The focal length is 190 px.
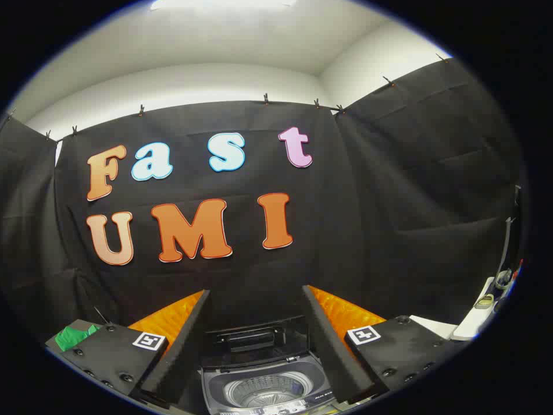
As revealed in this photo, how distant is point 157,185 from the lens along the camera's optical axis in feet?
2.878

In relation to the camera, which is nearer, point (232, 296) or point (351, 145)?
point (232, 296)

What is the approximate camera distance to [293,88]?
1.443 meters

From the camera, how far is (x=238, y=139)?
105.2 cm

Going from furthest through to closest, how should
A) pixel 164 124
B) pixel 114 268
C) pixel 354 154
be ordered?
pixel 354 154 > pixel 164 124 > pixel 114 268

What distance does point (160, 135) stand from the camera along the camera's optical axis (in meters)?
0.917

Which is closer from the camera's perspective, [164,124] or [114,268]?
[114,268]

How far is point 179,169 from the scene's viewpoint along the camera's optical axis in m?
0.925

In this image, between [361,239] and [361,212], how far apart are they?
0.660 ft

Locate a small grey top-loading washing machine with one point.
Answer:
[266, 385]

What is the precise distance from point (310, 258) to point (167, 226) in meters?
0.809

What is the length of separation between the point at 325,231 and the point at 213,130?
3.164 feet

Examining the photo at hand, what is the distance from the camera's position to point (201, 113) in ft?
3.321

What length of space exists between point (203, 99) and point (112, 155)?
803 millimetres

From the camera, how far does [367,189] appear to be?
1107 millimetres

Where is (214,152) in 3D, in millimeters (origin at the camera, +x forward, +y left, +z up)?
(996, 343, 359)

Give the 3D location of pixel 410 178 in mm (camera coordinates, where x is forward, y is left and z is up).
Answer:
(867, -758, 189)

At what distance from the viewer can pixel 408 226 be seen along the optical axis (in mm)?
876
